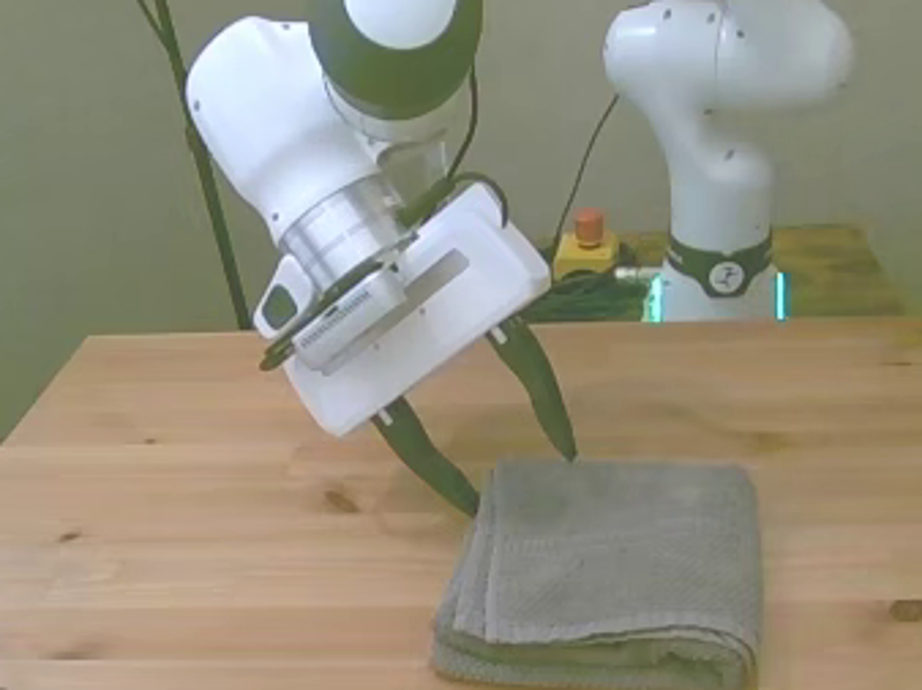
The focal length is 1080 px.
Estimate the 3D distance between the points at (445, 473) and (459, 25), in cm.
29.2
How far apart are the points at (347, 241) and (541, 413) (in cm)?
16.3
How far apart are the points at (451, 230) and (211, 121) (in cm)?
16.6
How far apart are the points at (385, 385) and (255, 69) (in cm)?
21.5
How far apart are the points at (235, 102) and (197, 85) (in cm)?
2.9
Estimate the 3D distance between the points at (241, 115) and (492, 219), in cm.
16.8
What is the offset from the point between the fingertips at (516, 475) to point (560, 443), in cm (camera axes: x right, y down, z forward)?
3.0, -2.3, -3.1
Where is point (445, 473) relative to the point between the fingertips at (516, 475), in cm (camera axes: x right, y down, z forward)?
-4.9, -0.1, 0.8
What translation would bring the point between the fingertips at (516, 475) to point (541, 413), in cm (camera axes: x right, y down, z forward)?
1.7, -4.3, -3.3
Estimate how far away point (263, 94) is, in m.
0.668
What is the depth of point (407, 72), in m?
0.608
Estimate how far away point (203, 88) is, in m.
0.671
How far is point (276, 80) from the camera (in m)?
0.672
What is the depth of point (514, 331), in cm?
69.0
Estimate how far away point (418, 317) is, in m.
0.697
